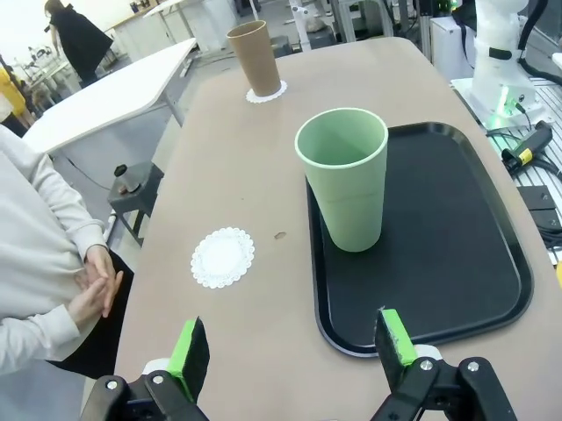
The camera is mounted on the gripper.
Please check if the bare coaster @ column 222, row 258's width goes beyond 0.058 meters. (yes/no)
Yes

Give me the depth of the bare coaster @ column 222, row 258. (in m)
About 0.438 meters

